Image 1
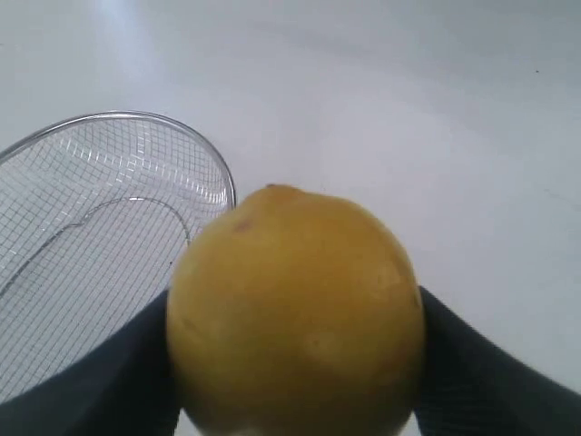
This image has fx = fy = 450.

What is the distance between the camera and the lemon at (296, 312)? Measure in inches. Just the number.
3.2

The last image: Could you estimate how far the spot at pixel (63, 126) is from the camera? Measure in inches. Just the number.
14.4

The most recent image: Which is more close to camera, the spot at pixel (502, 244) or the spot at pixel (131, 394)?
spot at pixel (131, 394)

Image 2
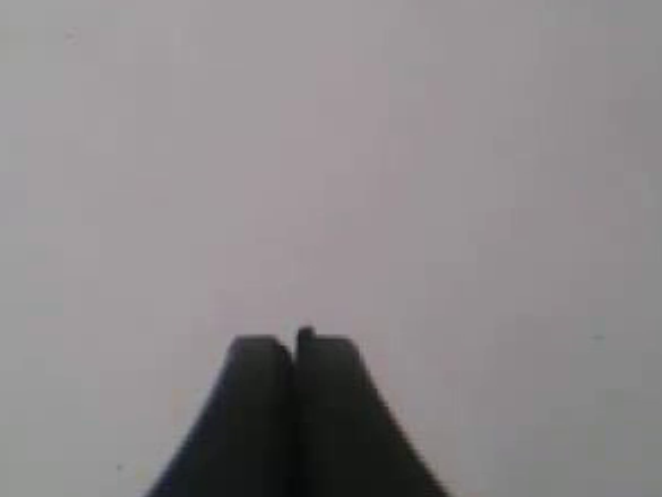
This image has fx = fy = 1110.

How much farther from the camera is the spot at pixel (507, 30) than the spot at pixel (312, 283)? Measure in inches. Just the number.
1.8

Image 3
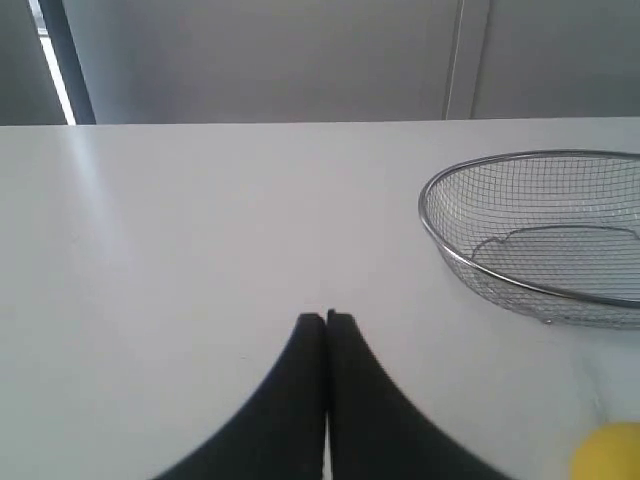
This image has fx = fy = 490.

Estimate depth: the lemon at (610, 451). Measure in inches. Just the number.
9.2

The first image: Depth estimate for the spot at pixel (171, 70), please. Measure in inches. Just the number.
19.7

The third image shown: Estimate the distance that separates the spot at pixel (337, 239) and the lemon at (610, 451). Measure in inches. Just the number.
11.3

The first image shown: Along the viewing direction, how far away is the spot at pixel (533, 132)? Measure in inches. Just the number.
16.3

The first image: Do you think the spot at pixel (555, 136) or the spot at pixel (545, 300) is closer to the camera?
spot at pixel (545, 300)

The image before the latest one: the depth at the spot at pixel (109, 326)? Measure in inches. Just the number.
9.9

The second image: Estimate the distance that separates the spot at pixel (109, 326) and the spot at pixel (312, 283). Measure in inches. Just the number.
1.8

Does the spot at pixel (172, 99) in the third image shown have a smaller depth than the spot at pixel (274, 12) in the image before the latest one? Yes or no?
No.

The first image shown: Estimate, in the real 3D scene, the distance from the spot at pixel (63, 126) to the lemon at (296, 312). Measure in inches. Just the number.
13.7

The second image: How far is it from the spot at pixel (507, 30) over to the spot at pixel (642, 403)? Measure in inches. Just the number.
4.4

